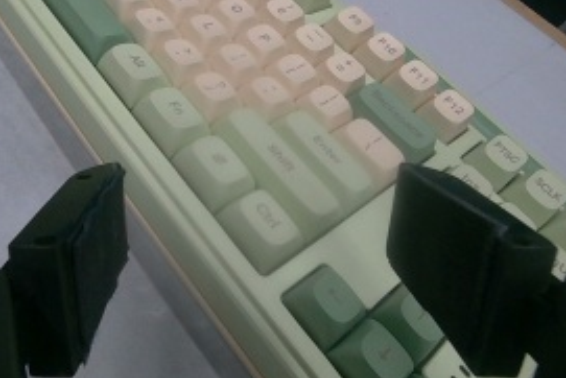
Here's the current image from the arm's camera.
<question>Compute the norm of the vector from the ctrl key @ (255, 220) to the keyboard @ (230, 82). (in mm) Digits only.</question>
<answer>60</answer>
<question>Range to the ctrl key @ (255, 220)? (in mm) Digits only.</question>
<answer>133</answer>
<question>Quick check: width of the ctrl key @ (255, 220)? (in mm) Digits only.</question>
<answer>18</answer>
